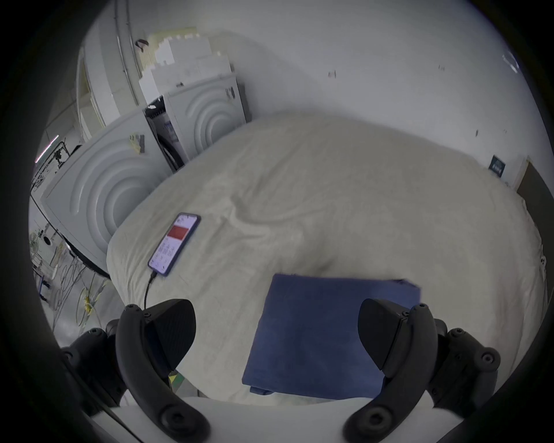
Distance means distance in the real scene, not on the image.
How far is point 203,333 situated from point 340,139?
2.348 ft

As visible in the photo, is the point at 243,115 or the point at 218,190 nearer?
the point at 218,190

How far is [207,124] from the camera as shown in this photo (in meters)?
0.742

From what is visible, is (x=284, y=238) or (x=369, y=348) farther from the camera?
(x=284, y=238)

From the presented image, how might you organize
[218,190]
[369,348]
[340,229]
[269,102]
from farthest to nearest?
[269,102] > [218,190] > [340,229] > [369,348]

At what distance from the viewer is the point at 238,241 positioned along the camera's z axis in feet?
1.038

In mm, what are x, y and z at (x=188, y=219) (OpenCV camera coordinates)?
(-225, -7, 374)

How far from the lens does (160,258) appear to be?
0.309 metres

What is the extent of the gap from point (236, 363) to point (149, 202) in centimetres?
56.1

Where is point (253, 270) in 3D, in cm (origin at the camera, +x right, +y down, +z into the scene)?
(-4.1, 8.4, 27.5)

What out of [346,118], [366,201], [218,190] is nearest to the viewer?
[366,201]

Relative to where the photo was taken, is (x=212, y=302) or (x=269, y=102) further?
(x=269, y=102)

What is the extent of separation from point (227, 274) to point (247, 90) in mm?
1254

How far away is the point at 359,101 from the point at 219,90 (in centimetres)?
82.0

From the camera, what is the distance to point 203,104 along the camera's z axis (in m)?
0.669

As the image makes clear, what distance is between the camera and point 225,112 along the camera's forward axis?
82.7 centimetres

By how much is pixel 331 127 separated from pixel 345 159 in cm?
32.3

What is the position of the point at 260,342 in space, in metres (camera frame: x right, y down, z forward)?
(-0.022, 0.155, 0.173)

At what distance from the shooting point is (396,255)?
249mm

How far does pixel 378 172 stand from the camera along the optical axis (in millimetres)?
398

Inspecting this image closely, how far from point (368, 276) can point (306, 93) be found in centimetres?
106.5

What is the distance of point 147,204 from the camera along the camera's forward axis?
1.503ft

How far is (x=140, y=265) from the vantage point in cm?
30.7
